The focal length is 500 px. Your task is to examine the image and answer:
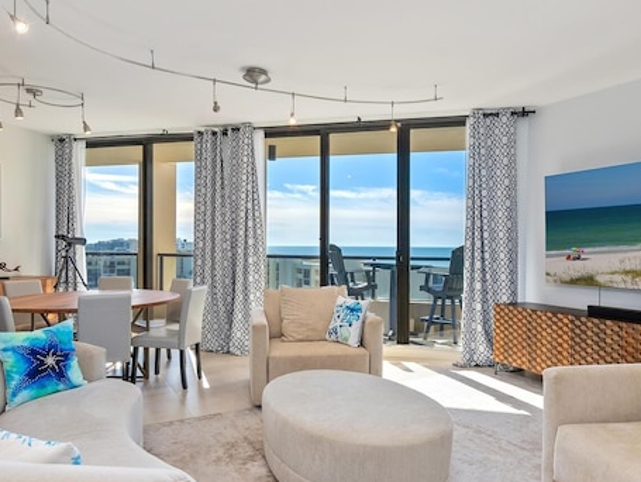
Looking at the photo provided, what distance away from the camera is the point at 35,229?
638cm

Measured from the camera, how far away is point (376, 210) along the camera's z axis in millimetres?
5453

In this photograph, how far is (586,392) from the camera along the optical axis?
2052 millimetres

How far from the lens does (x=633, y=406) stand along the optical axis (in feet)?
6.78

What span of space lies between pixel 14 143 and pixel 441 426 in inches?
236

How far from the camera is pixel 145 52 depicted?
3.53 metres

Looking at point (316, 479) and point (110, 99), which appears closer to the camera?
point (316, 479)

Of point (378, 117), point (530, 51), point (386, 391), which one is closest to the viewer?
point (386, 391)

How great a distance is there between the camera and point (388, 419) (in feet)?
7.04

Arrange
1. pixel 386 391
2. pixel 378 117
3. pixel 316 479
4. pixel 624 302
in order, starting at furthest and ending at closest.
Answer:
1. pixel 378 117
2. pixel 624 302
3. pixel 386 391
4. pixel 316 479

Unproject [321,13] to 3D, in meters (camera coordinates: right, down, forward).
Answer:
(0.01, -1.28, 2.90)

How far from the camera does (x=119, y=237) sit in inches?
260

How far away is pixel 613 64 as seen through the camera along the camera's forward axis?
3555 millimetres

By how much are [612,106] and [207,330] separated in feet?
14.8

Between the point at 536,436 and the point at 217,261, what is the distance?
148 inches

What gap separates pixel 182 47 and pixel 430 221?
2.99 meters

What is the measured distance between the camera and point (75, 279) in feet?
21.2

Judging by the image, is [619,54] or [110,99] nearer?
[619,54]

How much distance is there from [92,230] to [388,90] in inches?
172

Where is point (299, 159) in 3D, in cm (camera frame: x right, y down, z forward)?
(-23, -92, 584)

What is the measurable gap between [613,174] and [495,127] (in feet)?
4.02

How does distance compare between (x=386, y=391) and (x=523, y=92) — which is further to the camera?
(x=523, y=92)

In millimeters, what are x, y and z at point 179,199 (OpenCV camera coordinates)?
(-1780, -521, 6543)
